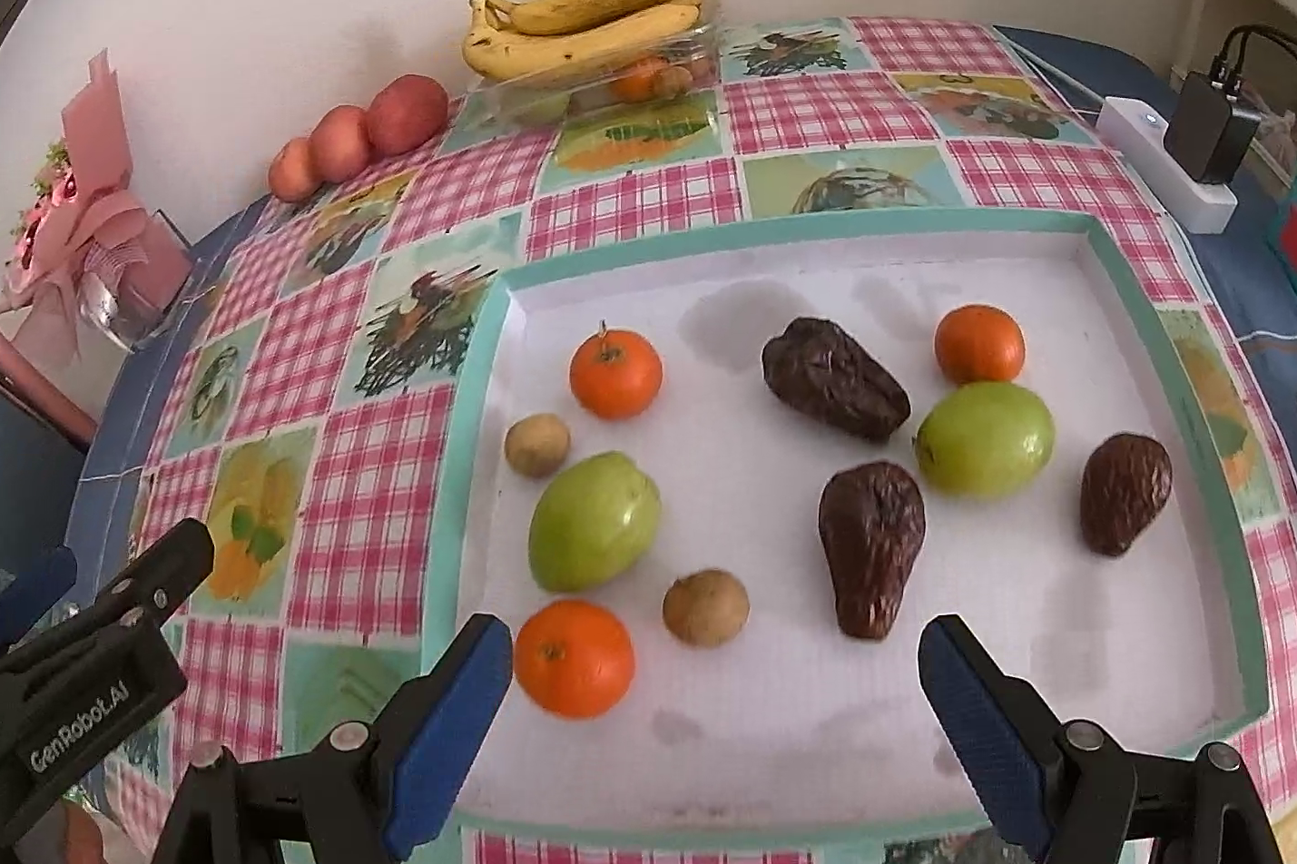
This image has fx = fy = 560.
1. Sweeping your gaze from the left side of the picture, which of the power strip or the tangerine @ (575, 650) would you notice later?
the power strip
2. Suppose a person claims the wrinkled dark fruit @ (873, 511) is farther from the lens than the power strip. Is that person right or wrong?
wrong
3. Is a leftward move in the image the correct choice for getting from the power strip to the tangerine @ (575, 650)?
yes
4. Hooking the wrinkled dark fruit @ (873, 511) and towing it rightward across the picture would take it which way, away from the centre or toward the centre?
away from the centre
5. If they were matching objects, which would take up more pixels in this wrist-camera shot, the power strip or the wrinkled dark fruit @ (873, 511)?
the wrinkled dark fruit
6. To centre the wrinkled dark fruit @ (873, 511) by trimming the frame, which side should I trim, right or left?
left
